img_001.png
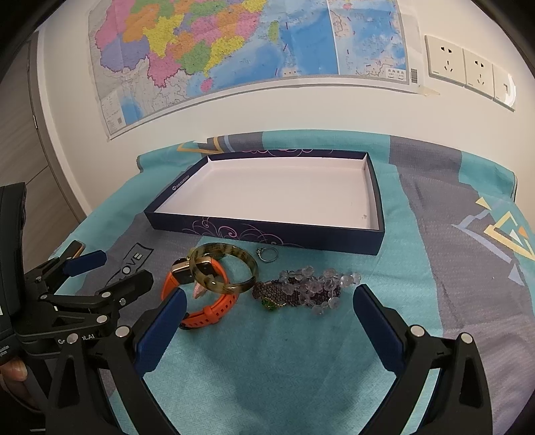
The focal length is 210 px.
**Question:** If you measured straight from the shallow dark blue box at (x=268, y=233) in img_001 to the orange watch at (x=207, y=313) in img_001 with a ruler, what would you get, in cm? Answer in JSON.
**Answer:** {"estimate_cm": 9.5}

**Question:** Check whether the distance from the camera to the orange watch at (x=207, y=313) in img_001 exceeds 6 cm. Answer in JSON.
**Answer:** {"estimate": true}

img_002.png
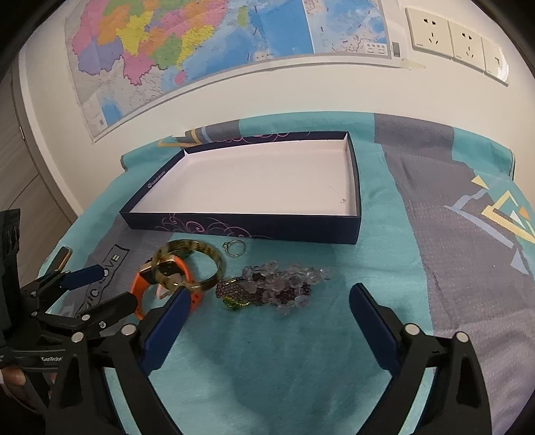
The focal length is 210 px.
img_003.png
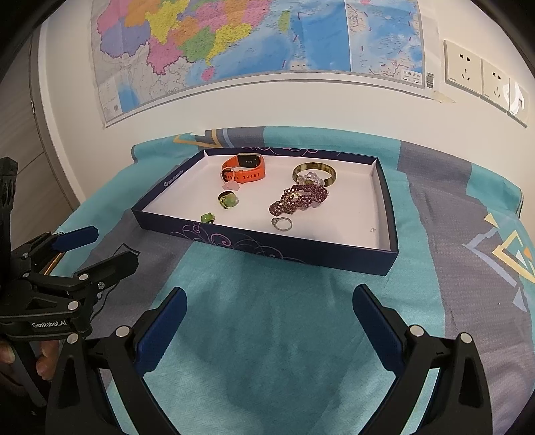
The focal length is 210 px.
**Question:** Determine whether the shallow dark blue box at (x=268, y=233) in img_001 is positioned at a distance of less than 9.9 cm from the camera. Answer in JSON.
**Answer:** {"estimate": false}

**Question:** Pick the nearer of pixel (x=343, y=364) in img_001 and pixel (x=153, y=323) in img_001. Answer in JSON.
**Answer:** {"estimate": "pixel (x=153, y=323) in img_001"}

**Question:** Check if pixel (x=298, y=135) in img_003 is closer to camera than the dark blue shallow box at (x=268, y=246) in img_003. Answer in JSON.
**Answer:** {"estimate": false}

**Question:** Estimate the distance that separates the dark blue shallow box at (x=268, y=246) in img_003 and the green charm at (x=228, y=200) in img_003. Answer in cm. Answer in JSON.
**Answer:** {"estimate_cm": 9.5}

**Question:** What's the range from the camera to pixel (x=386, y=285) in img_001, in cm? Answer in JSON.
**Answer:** {"estimate_cm": 14.9}

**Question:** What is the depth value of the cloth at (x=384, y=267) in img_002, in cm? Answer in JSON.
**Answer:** {"estimate_cm": 14.0}

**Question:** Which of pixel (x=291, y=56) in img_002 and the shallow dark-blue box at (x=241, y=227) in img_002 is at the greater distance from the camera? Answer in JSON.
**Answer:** {"estimate": "pixel (x=291, y=56) in img_002"}

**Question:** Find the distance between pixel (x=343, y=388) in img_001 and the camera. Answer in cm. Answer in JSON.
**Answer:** {"estimate_cm": 9.9}

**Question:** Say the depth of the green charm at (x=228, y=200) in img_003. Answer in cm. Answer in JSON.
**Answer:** {"estimate_cm": 24.1}

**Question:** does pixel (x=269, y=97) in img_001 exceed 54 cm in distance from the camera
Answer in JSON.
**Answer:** {"estimate": false}

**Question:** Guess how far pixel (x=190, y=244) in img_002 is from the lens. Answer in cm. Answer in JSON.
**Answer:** {"estimate_cm": 18.4}

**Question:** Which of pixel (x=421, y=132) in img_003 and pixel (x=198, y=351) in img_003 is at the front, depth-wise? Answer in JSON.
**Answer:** {"estimate": "pixel (x=198, y=351) in img_003"}

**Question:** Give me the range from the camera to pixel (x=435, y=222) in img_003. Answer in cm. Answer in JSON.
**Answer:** {"estimate_cm": 19.0}

